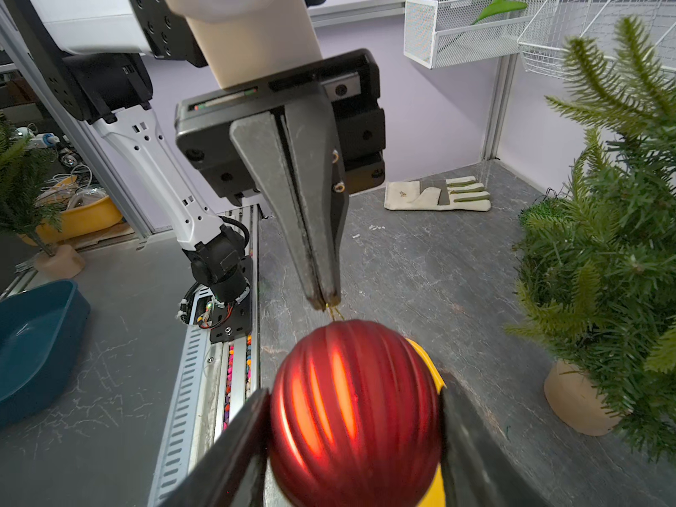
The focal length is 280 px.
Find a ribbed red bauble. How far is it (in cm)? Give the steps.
Location: (354, 395)
Endpoints: (271, 413), (438, 413)
Size in the image = 438 - 271 = 167 px
Real size: about 4.6 cm
Distance from the camera = focal length * real size / size in the image = 280 * 4.6 / 167 = 7.7 cm
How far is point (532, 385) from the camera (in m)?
0.391
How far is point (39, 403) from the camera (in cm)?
43.8
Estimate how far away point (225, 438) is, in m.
0.065
